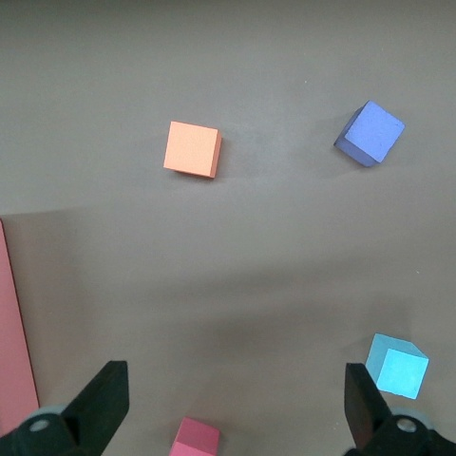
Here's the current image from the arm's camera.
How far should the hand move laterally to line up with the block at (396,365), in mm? right: 195
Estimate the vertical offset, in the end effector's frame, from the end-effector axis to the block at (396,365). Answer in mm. down: 150
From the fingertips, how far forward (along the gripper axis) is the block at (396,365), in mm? 326
